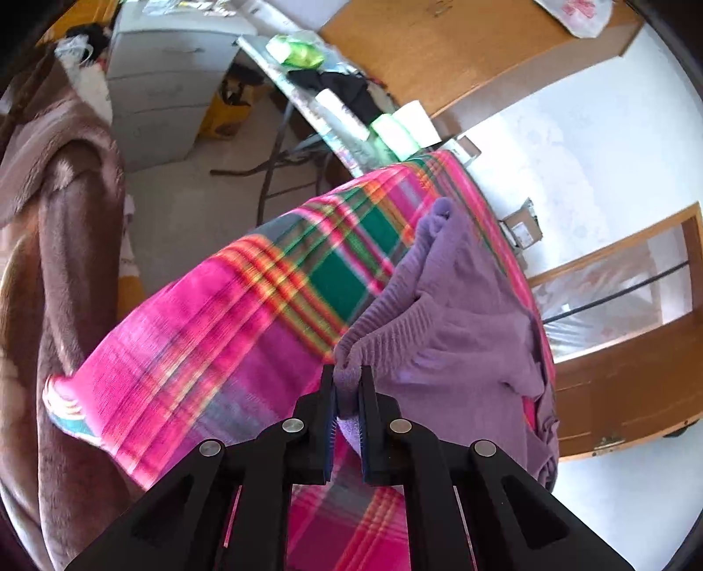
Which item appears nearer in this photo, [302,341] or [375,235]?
[302,341]

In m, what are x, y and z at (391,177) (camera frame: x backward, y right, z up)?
(-0.262, 0.043, 0.131)

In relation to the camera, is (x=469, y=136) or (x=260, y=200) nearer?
(x=260, y=200)

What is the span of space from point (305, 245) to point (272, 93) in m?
1.66

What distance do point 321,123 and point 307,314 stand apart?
46.7 centimetres

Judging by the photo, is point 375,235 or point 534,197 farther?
point 534,197

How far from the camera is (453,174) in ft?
1.43

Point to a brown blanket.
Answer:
(66, 263)

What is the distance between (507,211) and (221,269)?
5.240ft

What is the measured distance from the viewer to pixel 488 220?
51.1 cm

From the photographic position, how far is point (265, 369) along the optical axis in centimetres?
11.9

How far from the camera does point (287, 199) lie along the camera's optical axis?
1.00 metres

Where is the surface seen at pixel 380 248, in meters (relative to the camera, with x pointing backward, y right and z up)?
(-0.209, 0.023, 0.042)

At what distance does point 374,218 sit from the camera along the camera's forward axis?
21.5 cm

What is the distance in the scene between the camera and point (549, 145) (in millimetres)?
974

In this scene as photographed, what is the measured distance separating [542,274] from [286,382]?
1679 mm

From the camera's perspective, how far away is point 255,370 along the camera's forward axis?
4.58 inches

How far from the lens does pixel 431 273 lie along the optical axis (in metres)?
0.20

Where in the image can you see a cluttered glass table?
[325, 110]
